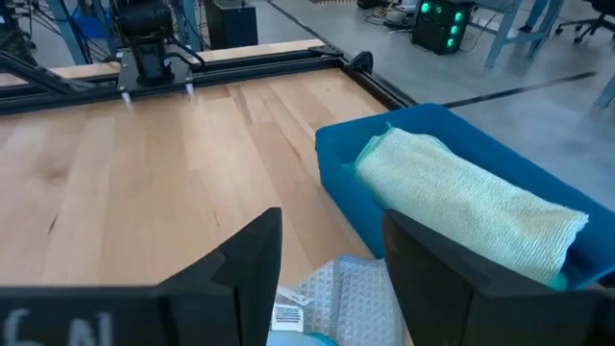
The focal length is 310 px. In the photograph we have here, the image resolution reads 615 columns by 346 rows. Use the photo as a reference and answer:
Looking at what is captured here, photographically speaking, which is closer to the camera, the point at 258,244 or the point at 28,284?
the point at 258,244

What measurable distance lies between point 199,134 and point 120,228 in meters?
0.184

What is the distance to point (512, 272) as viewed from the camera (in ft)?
0.206

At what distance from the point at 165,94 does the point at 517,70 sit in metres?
3.275

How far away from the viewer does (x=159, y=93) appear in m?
0.553

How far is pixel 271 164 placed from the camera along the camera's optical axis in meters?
0.417

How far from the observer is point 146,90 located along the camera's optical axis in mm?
541

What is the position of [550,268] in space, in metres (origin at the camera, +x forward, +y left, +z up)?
(0.231, -0.180, -0.072)

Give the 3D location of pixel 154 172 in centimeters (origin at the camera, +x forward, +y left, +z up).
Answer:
(40.0, 19.8, -0.1)

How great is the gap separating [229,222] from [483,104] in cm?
255.6

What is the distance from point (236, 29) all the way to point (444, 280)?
276.0 cm

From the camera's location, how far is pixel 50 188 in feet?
1.222

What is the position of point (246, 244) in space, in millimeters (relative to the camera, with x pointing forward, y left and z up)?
(75, 15, -17)

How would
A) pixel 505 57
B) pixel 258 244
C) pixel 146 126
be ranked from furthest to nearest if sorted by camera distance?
pixel 505 57, pixel 146 126, pixel 258 244

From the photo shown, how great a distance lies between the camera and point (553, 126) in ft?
7.081

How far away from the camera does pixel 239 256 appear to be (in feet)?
0.227

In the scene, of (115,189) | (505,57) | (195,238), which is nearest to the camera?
(195,238)

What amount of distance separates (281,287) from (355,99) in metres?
0.520

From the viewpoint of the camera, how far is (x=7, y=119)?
48.9 cm

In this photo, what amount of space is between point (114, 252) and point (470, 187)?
35.3cm

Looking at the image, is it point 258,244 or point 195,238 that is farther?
point 195,238

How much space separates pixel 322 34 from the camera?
3.512 meters
